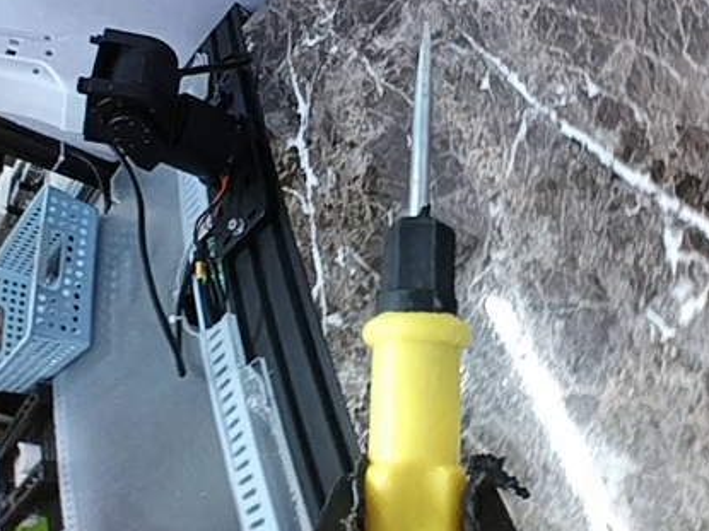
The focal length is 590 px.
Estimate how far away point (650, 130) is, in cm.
26.5
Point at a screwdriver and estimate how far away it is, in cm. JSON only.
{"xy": [416, 484], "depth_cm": 8.2}
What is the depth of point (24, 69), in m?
0.344
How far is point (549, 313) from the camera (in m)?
0.270
